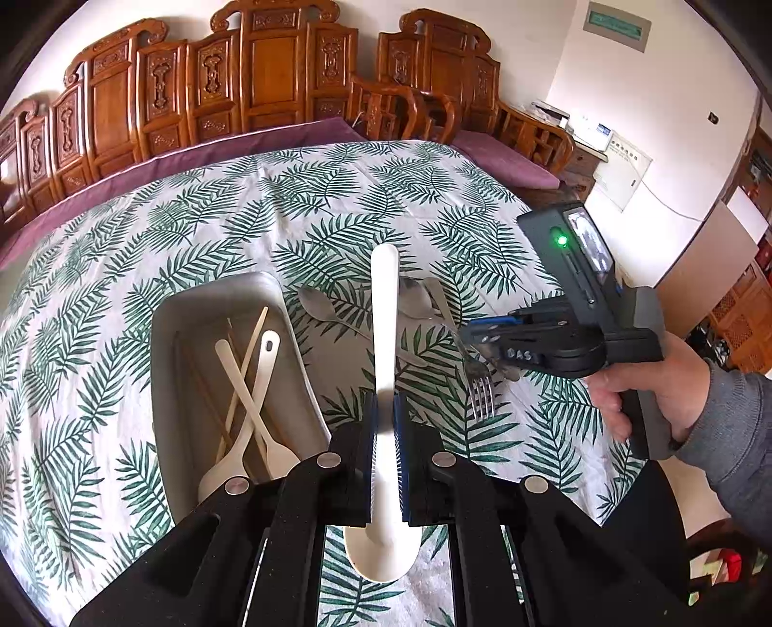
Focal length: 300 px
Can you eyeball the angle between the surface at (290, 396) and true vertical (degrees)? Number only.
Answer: 89
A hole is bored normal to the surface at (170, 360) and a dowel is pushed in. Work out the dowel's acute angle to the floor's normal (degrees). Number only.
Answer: 85
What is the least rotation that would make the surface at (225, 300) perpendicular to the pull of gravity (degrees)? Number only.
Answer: 83
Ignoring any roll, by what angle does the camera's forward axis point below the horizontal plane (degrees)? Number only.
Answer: 50
